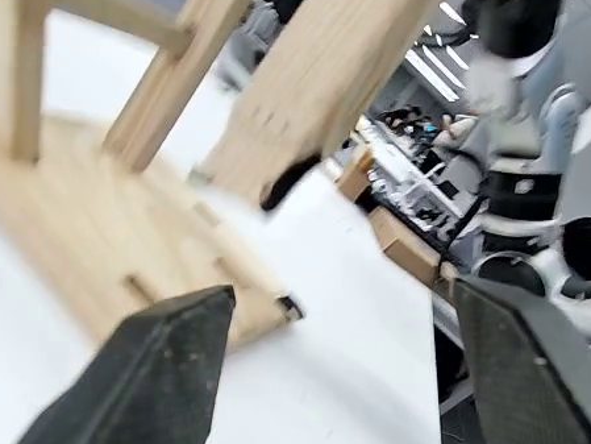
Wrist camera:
- Which sits further from the lens, the point at [496, 69] or the point at [544, 351]? Tell me briefly.
- Probably the point at [496, 69].
- From the camera, how far is the point at [520, 224]? Roughly is fine. Tell me briefly.
- Maybe 32cm.
- Say the depth of the point at [20, 77]. Roughly is fine. Answer in a sentence.
- Its depth is about 26cm.
- Report the point-to-point distance between the point at [184, 224] and the point at [116, 150]. Roughly is fine. Answer in a sentence.
- The distance is about 8cm.
- Now find how far the point at [20, 77] is from the point at [496, 69]. Roughly is fine. Tell me briefly.
- approx 31cm
- What is the true 3D distance from the point at [488, 224] to the point at [544, 351]? Roughly is fine. Tell me briefly.
- Looks like 31cm.
- In this picture, how far from the camera is the point at [116, 150]? Roughly is fine. Tell me briefly.
- Looks like 36cm.
- Checking: how far is the point at [184, 224] from my camera right now? Roughly is fine. Tell me briefly.
- About 35cm from the camera.
